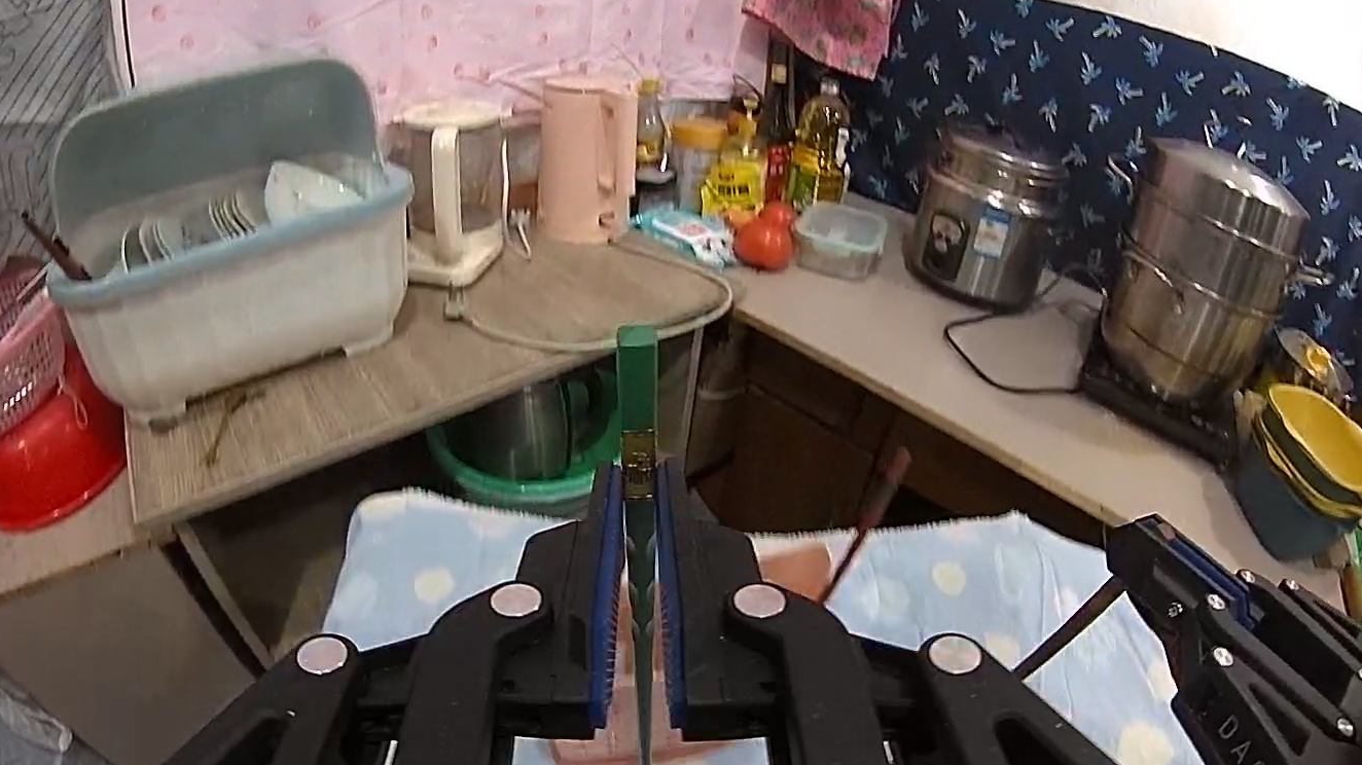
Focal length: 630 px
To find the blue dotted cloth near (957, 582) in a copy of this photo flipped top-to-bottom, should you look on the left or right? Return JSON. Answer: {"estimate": "right"}
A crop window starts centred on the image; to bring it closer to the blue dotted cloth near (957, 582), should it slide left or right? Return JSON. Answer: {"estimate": "right"}
